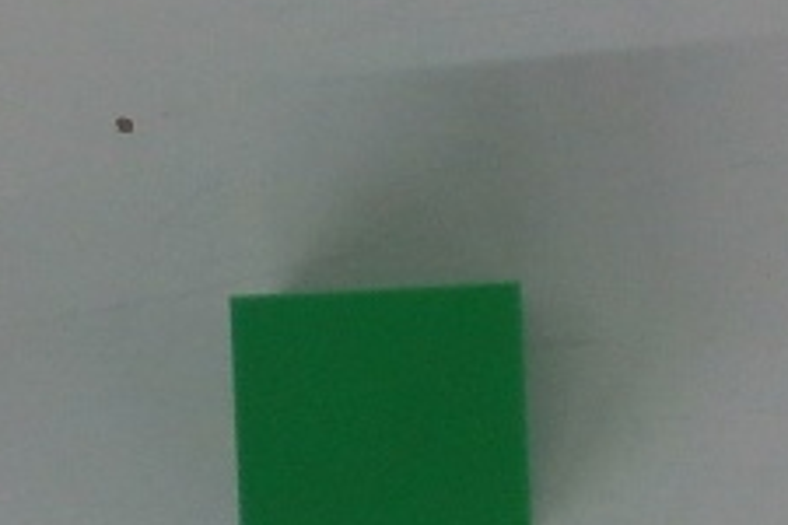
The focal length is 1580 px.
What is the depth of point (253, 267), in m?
0.321
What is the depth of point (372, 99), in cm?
31.9
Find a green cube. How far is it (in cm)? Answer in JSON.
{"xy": [376, 372], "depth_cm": 26.6}
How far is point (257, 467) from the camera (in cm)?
26.7
